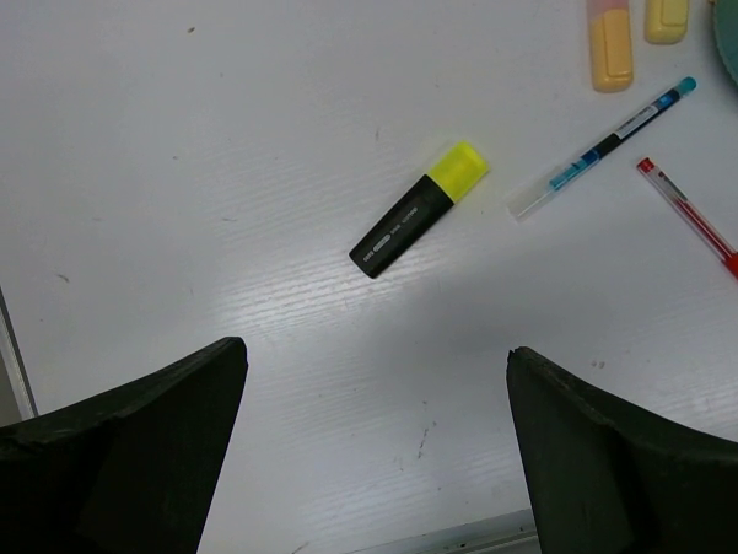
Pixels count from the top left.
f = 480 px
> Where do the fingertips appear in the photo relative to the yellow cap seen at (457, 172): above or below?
The fingertips appear below the yellow cap seen at (457, 172) in the photo.
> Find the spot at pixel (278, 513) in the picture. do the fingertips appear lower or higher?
In the picture, the fingertips appear higher than the spot at pixel (278, 513).
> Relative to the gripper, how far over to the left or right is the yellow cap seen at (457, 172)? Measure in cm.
4.5 cm to the right, more or less.
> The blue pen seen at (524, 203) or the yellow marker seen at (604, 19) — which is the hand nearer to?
I'd say the blue pen.
